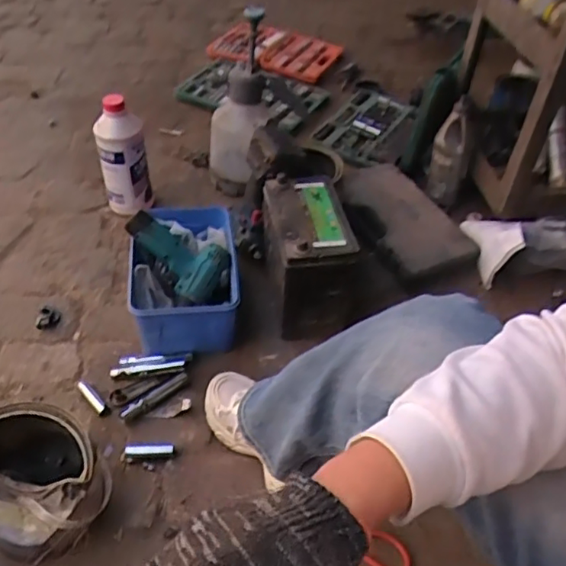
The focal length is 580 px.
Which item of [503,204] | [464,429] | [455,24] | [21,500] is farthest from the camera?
[455,24]

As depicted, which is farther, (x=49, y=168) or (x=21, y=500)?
(x=49, y=168)

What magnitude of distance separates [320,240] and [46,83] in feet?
2.685

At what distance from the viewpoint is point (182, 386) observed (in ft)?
3.078

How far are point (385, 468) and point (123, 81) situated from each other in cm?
123.1

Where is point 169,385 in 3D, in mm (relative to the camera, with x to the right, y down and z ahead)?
(-184, 166, 938)

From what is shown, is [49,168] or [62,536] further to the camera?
[49,168]

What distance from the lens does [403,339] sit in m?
0.466

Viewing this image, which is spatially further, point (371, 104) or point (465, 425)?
point (371, 104)

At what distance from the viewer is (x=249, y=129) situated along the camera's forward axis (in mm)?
1069

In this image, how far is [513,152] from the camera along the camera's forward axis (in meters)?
1.548

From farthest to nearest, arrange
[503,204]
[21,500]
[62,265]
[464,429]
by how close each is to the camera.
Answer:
1. [503,204]
2. [62,265]
3. [21,500]
4. [464,429]

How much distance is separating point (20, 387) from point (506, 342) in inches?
30.42

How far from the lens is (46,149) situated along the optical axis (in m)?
1.201

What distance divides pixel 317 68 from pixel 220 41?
246 mm

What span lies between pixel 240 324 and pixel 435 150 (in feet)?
1.947

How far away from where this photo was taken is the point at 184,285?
0.984m

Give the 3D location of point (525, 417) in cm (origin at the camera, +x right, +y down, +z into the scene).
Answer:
(15.3, 8.5, 36.5)

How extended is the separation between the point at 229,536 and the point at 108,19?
1.465 m

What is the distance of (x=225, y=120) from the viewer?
1.057 meters

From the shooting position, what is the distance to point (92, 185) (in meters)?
1.177

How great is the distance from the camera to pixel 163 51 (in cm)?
146.6

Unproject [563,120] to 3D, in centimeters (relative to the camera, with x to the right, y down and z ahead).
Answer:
(66.2, -38.5, 136.6)
